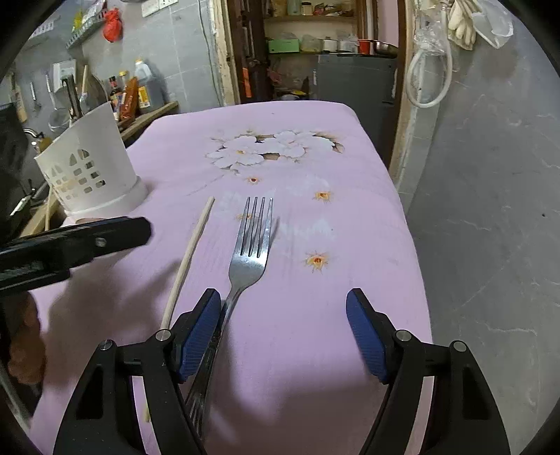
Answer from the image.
Q: What distance is the fork seen at (250, 245) from the camera at? In centimeters, please. Leave out the unit.
A: 15.5
Q: How far is the pink cloth seen at (315, 333) away from the fork seen at (250, 245)? In centimeters, please. Leave out the unit.
A: 7.7
Q: How much distance separates the camera from the pink cloth seen at (315, 333)? In centimeters, please. Leave out the unit.
A: 11.0
Q: Length of the straight line joining the chopstick seen at (187, 258) and pixel (182, 96)? In centimeters, please. Leave out the unit.
A: 86.1
Q: Camera distance of pixel (424, 276)? In centimeters, please. Leave out the unit.
A: 77.0
Q: What is the distance between the camera and pixel (243, 168)? In centimeters, please. Leave out the unit.
A: 23.4
Q: Depth reading at pixel (182, 96)? In centimeters, please. Leave out the unit.
A: 67.9
Q: For this image, is the camera closer to the chopstick seen at (187, 258) or not, when compared with pixel (239, 136)?
A: yes
